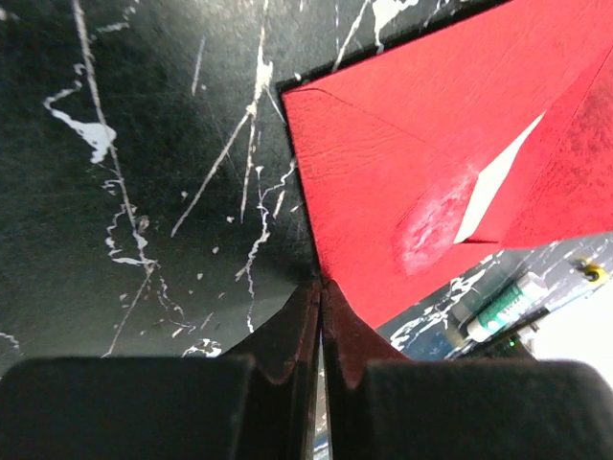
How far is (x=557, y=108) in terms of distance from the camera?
133 millimetres

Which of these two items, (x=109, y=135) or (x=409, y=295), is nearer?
(x=109, y=135)

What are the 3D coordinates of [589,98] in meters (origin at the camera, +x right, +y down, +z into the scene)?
(0.098, -0.045, 0.137)

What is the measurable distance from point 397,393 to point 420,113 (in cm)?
8.5

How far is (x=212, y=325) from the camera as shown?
0.14 metres

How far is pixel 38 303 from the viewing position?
9.3 centimetres

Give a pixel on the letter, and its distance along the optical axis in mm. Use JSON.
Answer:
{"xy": [492, 187], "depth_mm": 154}

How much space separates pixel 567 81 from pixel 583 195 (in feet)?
0.24

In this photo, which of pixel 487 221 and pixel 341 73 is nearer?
pixel 341 73

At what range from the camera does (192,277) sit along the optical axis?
0.372 ft

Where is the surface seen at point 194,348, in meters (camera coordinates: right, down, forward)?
(-0.038, 0.041, 0.145)

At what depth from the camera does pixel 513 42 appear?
99 mm

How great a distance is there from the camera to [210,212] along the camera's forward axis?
98 mm

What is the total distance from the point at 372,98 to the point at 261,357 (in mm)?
59

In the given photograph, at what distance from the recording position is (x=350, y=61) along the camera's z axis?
8.4 cm

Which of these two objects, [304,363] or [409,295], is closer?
[304,363]

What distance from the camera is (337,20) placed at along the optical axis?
75 millimetres

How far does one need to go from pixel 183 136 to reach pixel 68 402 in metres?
0.06
